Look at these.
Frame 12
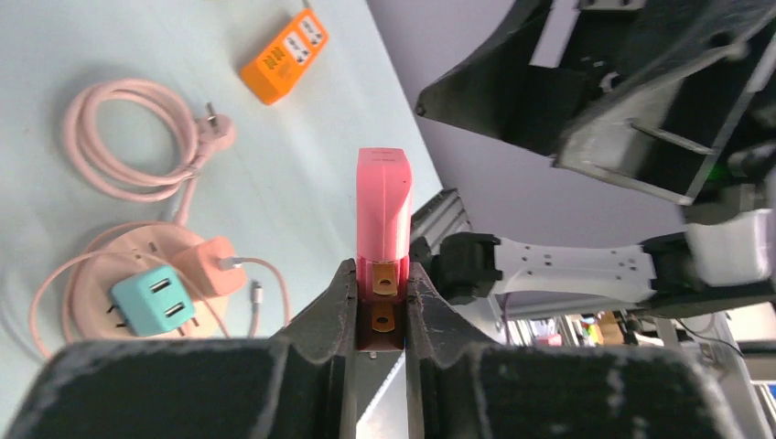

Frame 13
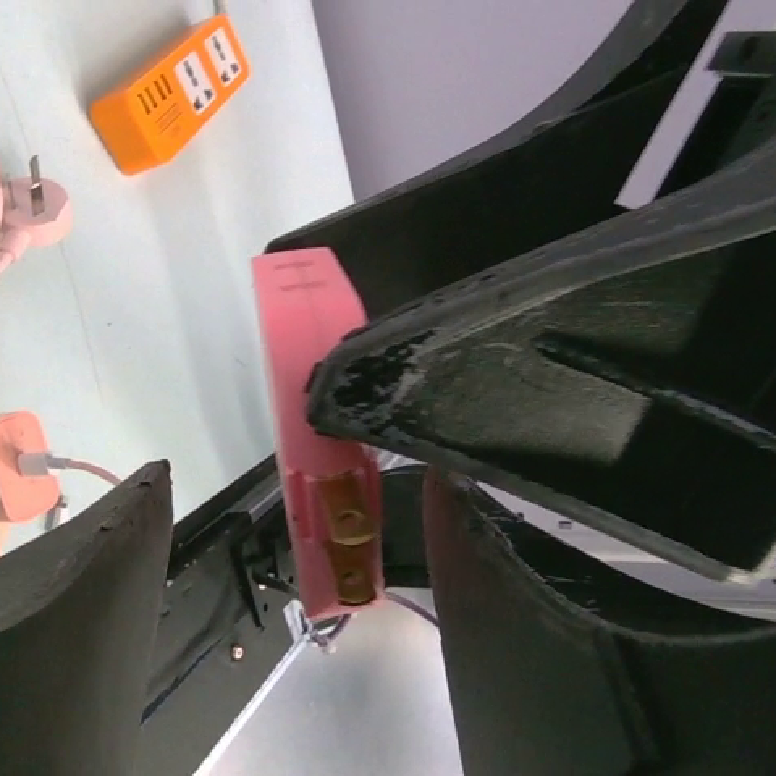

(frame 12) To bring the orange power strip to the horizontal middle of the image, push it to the right.
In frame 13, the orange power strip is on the left.
